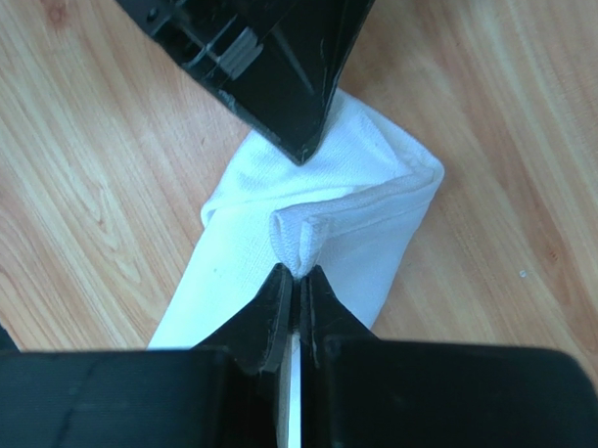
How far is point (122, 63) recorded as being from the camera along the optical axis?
19.6cm

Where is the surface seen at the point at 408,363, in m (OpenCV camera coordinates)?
(0.009, 0.011, 0.033)

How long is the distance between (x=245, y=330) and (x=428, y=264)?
13.5 cm

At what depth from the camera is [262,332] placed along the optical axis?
8.6 cm

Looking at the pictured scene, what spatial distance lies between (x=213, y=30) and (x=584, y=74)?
165 mm

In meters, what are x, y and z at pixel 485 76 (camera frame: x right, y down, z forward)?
(0.082, -0.065, 0.184)

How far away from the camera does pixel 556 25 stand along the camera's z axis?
0.179m

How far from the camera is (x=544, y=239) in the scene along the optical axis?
0.194 metres

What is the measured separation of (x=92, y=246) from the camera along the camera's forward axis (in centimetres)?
21.3

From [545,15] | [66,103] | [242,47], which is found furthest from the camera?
[66,103]

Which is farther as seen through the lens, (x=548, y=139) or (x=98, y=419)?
(x=548, y=139)

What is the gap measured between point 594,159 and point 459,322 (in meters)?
0.095

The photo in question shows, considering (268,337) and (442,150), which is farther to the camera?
(442,150)

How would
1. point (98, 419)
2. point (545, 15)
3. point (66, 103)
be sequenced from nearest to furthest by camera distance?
1. point (98, 419)
2. point (545, 15)
3. point (66, 103)

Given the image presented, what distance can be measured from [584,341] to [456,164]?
0.106 meters

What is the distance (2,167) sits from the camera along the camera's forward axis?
0.210 m

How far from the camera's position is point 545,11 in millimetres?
178

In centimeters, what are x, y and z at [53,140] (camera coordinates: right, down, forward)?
(-12.1, -4.1, 20.5)

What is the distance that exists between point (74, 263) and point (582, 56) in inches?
10.12

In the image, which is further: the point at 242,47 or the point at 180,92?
the point at 180,92

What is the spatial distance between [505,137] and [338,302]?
0.131 metres

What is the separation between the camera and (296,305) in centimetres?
10.6

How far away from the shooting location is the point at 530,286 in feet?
0.650
